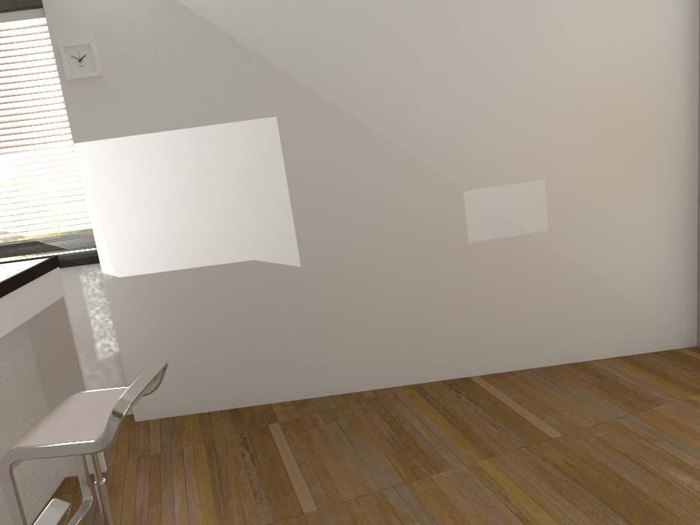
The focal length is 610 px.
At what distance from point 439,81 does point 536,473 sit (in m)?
2.02

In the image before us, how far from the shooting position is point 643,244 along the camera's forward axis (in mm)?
3523

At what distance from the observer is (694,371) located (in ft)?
11.0

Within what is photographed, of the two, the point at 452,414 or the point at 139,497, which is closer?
the point at 139,497

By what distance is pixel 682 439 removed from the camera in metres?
2.75

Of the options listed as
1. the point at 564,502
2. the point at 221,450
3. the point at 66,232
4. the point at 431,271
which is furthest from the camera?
the point at 66,232

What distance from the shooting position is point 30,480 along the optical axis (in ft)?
9.06

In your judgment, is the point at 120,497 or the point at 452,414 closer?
the point at 120,497

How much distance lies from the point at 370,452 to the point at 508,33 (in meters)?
2.29

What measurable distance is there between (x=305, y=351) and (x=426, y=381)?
0.75 metres

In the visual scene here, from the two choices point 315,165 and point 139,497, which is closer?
point 139,497

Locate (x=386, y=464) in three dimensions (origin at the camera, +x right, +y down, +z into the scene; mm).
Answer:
(171, 947, 2841)

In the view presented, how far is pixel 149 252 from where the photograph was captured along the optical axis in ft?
11.1

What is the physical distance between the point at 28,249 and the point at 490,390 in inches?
112

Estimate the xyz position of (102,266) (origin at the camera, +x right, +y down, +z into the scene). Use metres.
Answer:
(-1.39, 0.02, 3.40)

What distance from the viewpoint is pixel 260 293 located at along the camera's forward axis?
11.4 feet

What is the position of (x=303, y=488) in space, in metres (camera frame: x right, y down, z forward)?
(-0.21, 1.02, 2.74)

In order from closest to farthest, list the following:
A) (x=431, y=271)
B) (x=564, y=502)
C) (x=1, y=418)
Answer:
(x=564, y=502) → (x=1, y=418) → (x=431, y=271)

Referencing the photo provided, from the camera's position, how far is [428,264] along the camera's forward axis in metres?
3.49

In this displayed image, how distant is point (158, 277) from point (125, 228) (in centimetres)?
33

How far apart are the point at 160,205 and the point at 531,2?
7.45 feet

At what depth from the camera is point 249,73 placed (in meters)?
3.21

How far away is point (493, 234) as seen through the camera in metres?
3.47
